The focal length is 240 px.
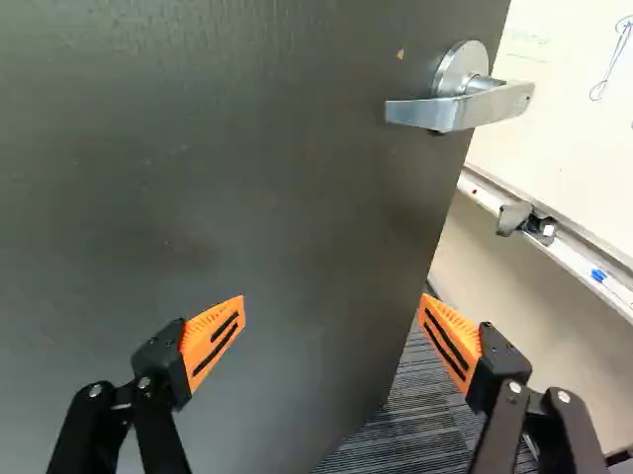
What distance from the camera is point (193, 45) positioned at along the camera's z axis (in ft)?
0.385

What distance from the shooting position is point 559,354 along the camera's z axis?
0.701 meters

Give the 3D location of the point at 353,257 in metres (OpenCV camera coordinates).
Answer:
(0.035, 0.013, 0.286)

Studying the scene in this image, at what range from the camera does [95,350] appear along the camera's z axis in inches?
6.47

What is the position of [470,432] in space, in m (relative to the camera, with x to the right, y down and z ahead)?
(0.515, 0.654, 0.820)

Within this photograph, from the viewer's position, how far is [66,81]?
0.324 feet

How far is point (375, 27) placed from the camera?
0.539 feet

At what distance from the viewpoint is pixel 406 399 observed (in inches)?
35.63

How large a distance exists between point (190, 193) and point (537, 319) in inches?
40.46

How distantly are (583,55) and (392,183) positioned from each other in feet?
2.063

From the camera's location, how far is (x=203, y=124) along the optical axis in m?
0.136

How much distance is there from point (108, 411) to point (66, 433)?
16 millimetres

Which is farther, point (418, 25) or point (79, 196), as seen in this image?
point (418, 25)

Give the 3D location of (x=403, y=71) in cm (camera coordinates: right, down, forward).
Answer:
(6.6, -14.7, 19.6)

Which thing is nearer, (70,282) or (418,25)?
(70,282)

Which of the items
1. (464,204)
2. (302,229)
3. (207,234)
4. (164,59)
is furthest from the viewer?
(464,204)

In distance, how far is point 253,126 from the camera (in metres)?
0.152

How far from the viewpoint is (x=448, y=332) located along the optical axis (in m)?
0.142

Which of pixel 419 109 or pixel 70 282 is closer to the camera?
pixel 70 282

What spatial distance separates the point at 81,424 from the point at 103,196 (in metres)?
0.106

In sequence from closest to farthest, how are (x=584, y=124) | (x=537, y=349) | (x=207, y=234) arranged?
1. (x=207, y=234)
2. (x=584, y=124)
3. (x=537, y=349)

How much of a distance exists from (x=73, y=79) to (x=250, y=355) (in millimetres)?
258

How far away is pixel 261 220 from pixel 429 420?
1.026m
